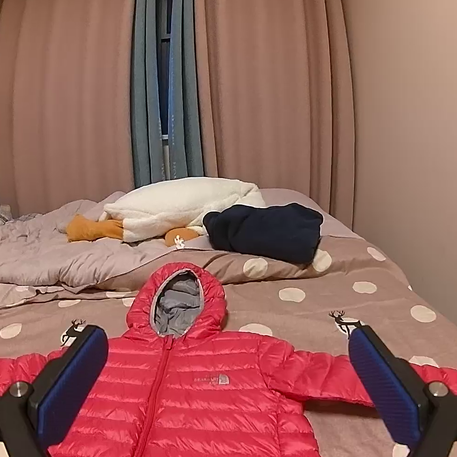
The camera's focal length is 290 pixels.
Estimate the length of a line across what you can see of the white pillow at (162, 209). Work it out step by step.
Real size ≈ 57.3 cm
Edges: (101, 216), (262, 198)
Size in pixels = √((262 − 101)² + (216 − 198)²) = 162 px
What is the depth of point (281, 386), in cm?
36.4
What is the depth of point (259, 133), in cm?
137.8
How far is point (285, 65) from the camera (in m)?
1.26
